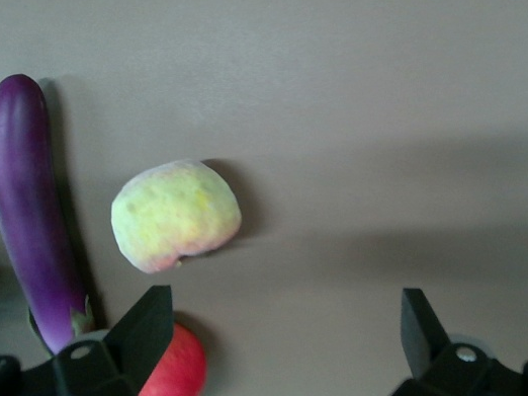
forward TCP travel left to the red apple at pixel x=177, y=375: 3.7 inches.
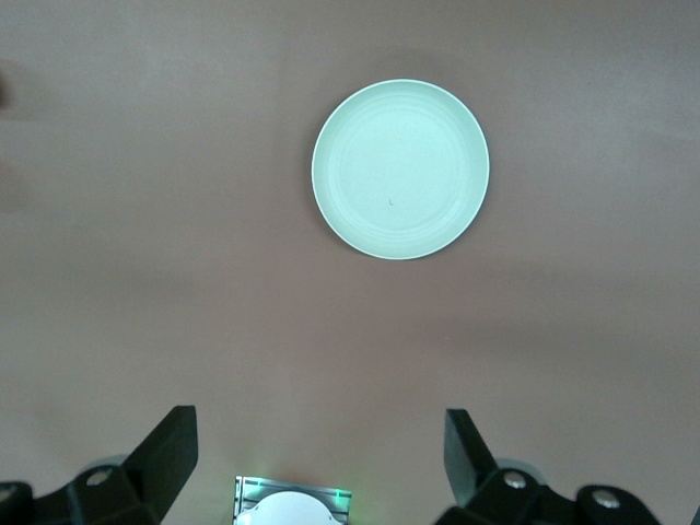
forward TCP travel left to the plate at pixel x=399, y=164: 16.1 inches.
